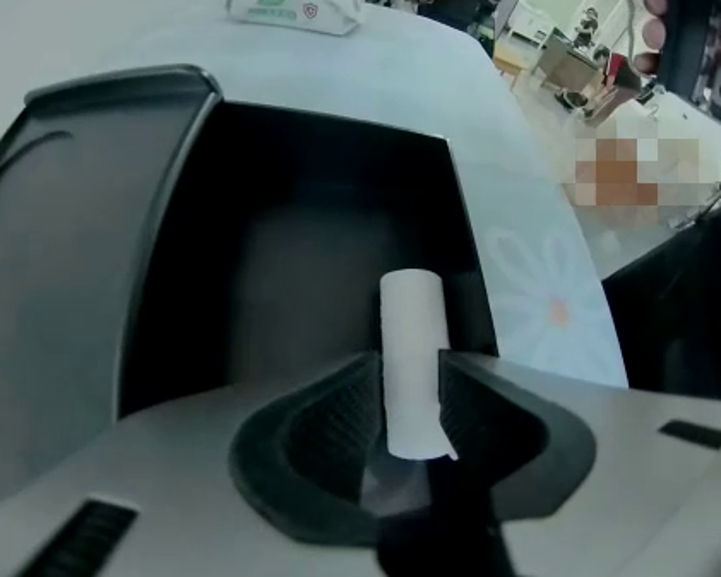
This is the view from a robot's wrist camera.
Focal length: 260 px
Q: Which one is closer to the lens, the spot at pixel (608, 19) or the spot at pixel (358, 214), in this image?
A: spot at pixel (358, 214)
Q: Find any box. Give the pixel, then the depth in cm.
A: (286, 266), 15.2 cm
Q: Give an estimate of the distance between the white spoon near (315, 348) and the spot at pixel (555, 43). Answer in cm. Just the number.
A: not visible
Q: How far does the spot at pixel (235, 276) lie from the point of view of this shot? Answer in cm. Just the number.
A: 14.5
